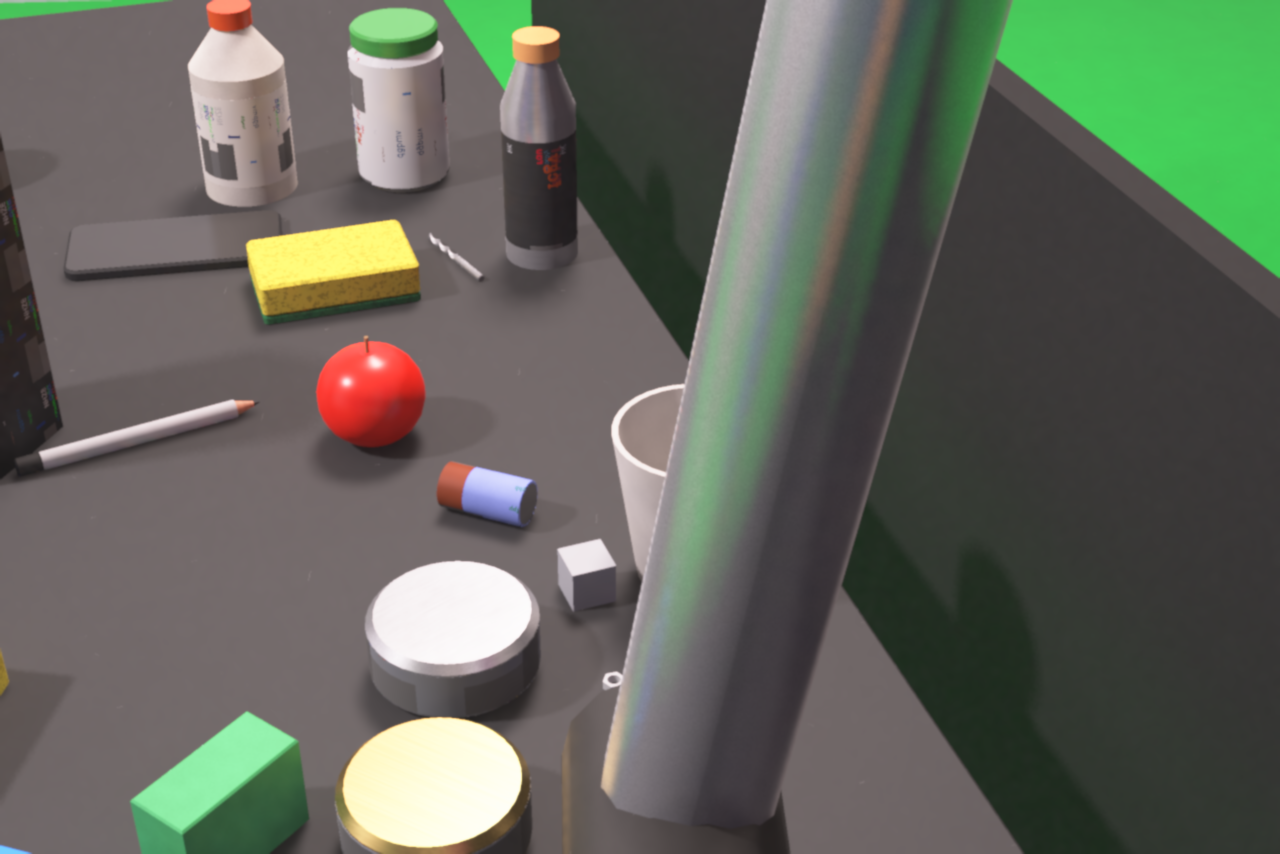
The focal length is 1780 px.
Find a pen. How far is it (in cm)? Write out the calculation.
Pixel: (130, 436)
Endpoints: (15, 468), (258, 401)
Span in pixels = sqrt((258 - 15)^2 + (468 - 401)^2) = 252 px
Actual span: about 14.4 cm
Depth = focal length * actual span / span in pixels = 1780 * 14.4 / 252 = 101.7 cm
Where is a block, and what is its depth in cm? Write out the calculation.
Pixel: (587, 575)
Endpoints: (579, 544), (594, 605)
Span in pixels = sqrt((594 - 579)^2 + (605 - 544)^2) = 63 px
Actual span: about 3.3 cm
Depth = focal length * actual span / span in pixels = 1780 * 3.3 / 63 = 93.2 cm
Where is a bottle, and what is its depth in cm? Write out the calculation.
Pixel: (242, 111)
Endpoints: (194, 108), (287, 96)
Span in pixels = sqrt((287 - 194)^2 + (108 - 96)^2) = 94 px
Actual span: about 6.6 cm
Depth = focal length * actual span / span in pixels = 1780 * 6.6 / 94 = 125.0 cm
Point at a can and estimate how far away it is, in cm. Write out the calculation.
Pixel: (435, 792)
Endpoints: (336, 786), (530, 786)
Span in pixels = 530 - 336 = 194 px
Actual span: about 8.4 cm
Depth = focal length * actual span / span in pixels = 1780 * 8.4 / 194 = 77.1 cm
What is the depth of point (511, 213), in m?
1.21
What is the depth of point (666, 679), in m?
0.59
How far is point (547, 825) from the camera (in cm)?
79.9
